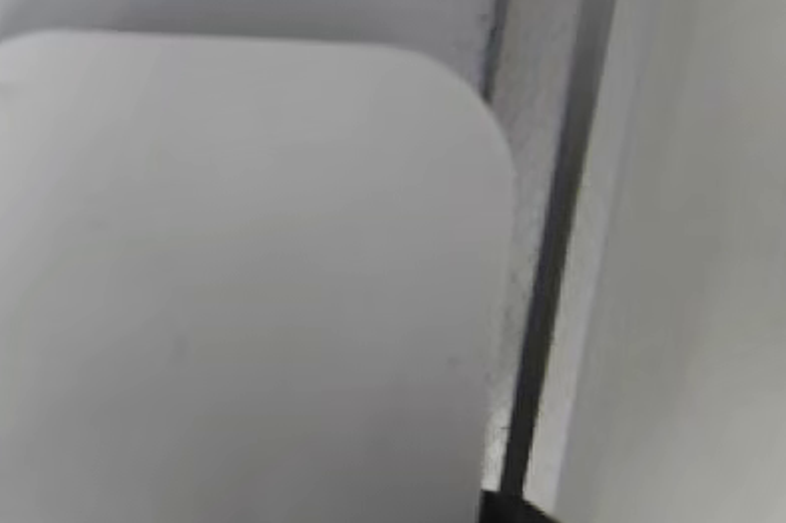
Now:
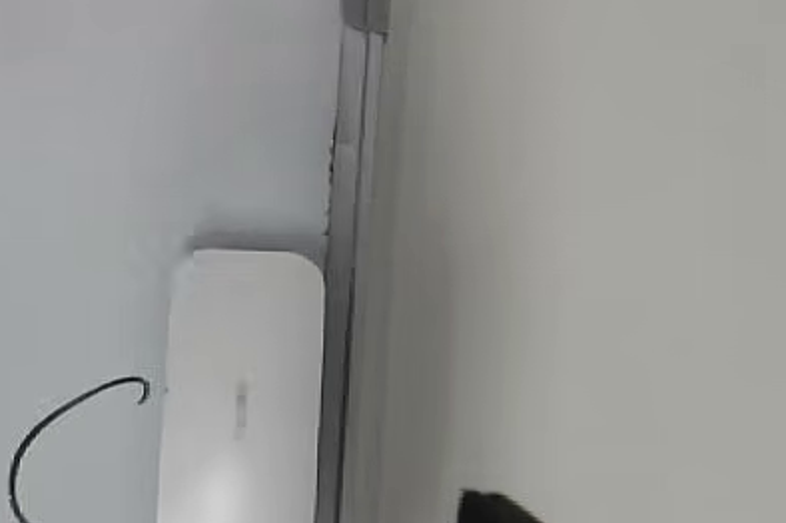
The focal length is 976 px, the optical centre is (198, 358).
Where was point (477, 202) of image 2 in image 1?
out of view
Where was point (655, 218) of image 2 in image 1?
out of view
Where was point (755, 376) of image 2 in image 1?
out of view
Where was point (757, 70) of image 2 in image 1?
out of view
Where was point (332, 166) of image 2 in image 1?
out of view
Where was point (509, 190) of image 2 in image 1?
out of view
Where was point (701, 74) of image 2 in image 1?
out of view
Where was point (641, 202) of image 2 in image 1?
out of view
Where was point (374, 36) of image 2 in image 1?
out of view
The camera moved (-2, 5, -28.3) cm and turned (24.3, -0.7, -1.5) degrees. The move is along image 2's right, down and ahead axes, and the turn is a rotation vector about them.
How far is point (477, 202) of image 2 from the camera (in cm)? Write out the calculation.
Match in image 1: out of view, so can't triangulate
Depth by eye ≈ 41.1 cm
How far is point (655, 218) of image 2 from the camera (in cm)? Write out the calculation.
Match in image 1: out of view, so can't triangulate
Depth by eye ≈ 40.6 cm
